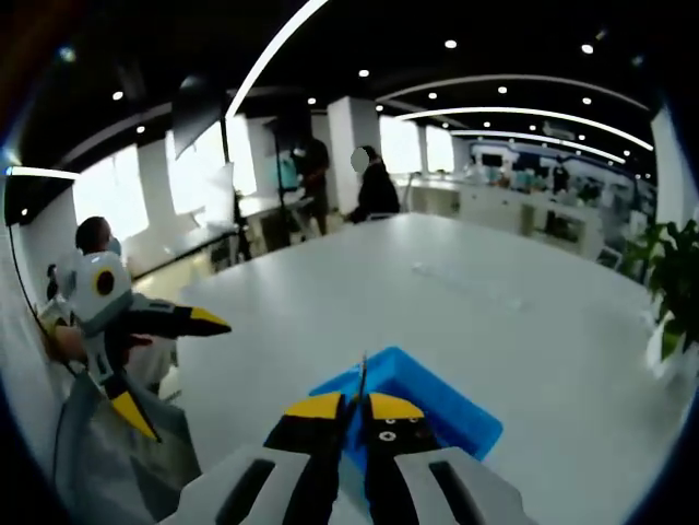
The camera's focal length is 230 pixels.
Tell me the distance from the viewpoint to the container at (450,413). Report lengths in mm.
About 205 millimetres.
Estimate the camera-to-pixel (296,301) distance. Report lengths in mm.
I'd estimate 489 millimetres.
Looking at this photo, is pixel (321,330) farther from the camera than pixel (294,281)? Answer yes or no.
no
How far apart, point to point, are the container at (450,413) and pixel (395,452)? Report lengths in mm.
My estimate is 199 millimetres.
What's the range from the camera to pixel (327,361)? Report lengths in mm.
Somewhere near 331 millimetres.
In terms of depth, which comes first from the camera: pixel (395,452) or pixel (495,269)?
Pixel (395,452) sits closer.
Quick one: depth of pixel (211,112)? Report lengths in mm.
The depth is 512 millimetres.
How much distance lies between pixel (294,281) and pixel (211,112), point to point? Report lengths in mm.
Around 659 millimetres, point to point.
